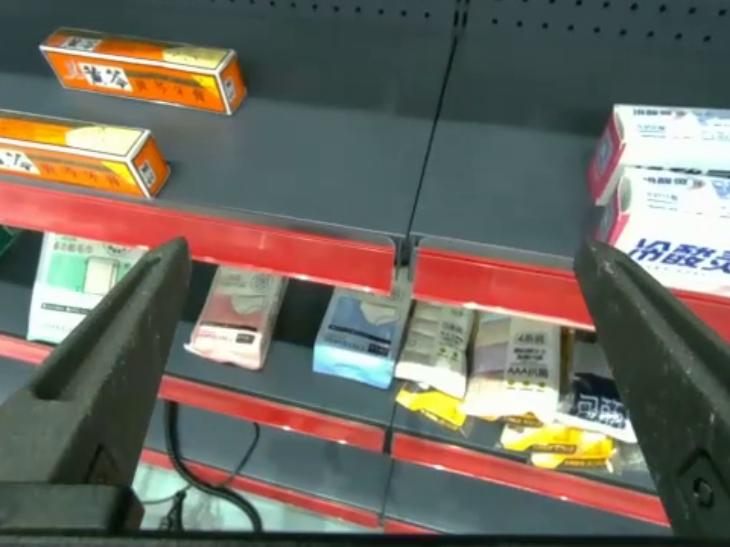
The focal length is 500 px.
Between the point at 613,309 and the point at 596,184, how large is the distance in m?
0.288

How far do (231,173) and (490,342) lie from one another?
0.467m

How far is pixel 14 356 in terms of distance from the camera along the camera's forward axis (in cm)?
78.9

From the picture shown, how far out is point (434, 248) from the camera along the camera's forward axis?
1.167 ft

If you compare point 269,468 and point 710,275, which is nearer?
point 710,275

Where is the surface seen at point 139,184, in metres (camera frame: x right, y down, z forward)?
(-0.174, -0.068, 0.376)

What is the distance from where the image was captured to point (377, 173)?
0.402 metres

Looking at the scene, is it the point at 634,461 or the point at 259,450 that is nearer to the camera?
the point at 634,461

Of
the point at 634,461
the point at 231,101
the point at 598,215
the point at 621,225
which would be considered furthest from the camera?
the point at 634,461

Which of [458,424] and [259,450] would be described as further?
[259,450]

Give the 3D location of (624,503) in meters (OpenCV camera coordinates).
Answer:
(0.339, 0.302, 0.667)

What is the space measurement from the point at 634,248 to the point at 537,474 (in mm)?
469

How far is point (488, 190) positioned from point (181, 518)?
1027 mm

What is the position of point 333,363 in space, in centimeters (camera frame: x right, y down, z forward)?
(-4.7, 13.3, 72.7)

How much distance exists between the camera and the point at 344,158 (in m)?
0.415

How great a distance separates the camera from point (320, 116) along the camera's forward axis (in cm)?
45.1

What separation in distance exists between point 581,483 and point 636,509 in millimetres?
81

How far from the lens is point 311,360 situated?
0.757m

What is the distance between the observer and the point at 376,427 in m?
0.706

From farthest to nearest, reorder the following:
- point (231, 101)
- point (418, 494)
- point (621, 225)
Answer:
point (418, 494) > point (231, 101) > point (621, 225)

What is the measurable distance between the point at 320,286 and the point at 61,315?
40.4cm

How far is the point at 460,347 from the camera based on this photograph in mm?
729

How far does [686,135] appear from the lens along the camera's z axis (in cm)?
33.3
